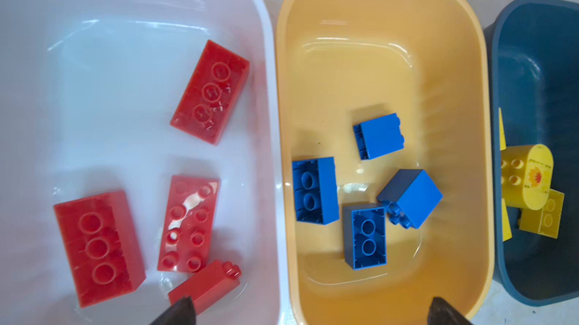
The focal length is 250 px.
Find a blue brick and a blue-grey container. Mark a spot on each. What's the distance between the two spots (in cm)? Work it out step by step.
Blue brick: at (314, 172), depth ~ 19.4 cm
Blue-grey container: at (554, 49), depth ~ 25.8 cm
Gap across the image ~ 27.9 cm
Depth gap = 25.8 - 19.4 = 6.4 cm
Straight-line distance = sqrt(gap across the image**2 + depth gap**2) = sqrt(27.9**2 + 6.4**2) = 28.6 cm
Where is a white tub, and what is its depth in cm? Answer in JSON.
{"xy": [87, 32], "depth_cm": 17.6}
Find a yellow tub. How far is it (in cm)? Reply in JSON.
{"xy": [380, 40], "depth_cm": 23.1}
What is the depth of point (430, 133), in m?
0.24
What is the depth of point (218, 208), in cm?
20.0
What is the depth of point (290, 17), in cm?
15.6
